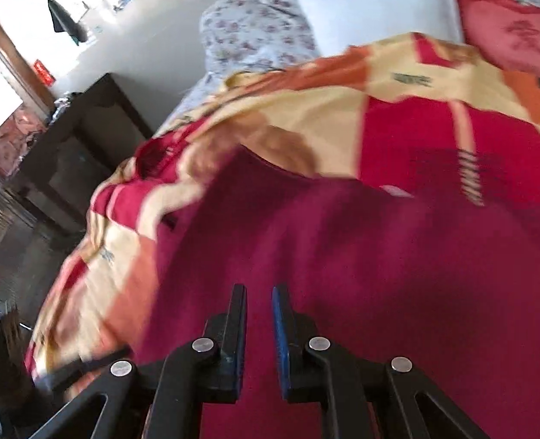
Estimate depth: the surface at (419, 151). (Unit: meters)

Approximately 0.26 m

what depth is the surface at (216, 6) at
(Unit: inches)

Approximately 26 in

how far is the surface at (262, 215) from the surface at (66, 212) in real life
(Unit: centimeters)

Approximately 149 cm

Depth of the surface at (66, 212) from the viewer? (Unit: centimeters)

Approximately 117 cm

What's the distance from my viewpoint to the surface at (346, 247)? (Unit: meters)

Approximately 0.16 m

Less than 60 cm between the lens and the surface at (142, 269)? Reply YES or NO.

YES

